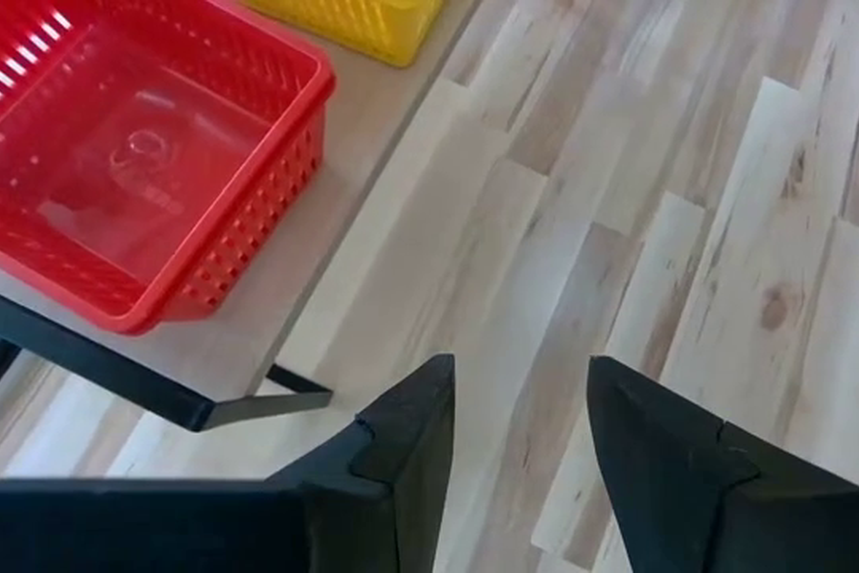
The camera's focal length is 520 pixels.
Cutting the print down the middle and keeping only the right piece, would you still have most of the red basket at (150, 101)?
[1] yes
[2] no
2
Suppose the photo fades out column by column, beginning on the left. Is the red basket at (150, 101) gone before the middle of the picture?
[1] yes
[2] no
1
